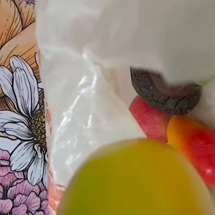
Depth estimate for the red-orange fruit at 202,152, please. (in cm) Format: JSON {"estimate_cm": 27.2}
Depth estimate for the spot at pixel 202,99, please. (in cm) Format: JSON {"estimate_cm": 29.4}
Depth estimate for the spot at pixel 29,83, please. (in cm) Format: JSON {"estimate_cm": 65.2}
